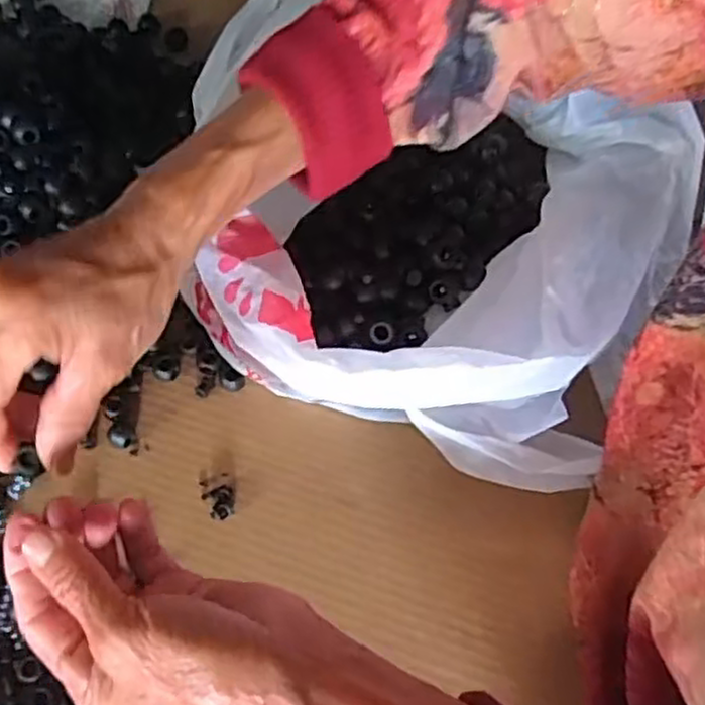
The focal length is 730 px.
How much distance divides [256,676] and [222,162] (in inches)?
7.62

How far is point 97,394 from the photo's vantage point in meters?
0.276

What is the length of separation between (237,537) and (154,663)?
0.146 metres

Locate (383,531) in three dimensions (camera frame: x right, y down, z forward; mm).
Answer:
(12, 97, 385)

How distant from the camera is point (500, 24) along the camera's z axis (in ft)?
1.080

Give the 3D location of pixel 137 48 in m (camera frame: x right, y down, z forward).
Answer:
(-0.155, -0.206, 0.516)

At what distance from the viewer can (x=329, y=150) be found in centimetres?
32.7

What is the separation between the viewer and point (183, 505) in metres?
0.376

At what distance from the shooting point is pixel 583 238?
0.391 meters

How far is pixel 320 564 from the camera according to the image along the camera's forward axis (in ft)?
1.218

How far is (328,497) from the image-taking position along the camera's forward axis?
0.391m

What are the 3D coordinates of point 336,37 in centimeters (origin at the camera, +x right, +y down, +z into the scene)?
(-1.1, -12.4, 31.5)

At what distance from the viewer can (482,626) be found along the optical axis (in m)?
0.364

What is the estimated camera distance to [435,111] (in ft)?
1.106
